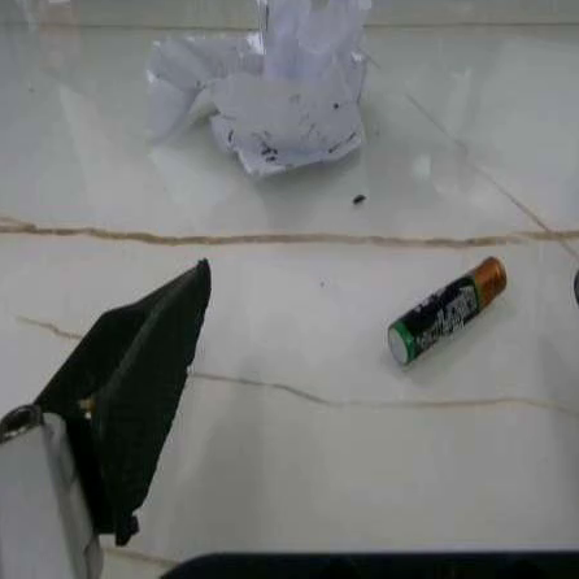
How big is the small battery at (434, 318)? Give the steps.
Actual size: about 4.6 cm
Edges: (389, 350), (504, 271)
Apparent size = sqrt((504 - 389)^2 + (350 - 271)^2) = 140 px
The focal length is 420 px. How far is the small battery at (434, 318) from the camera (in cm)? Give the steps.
Depth = focal length * actual size / apparent size = 420 * 4.6 / 140 = 13.8 cm
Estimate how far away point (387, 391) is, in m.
0.123
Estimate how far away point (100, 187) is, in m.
0.224
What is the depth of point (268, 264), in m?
0.169
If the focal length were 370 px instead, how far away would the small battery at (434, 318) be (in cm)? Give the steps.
Depth = focal length * actual size / apparent size = 370 * 4.6 / 140 = 12.2 cm
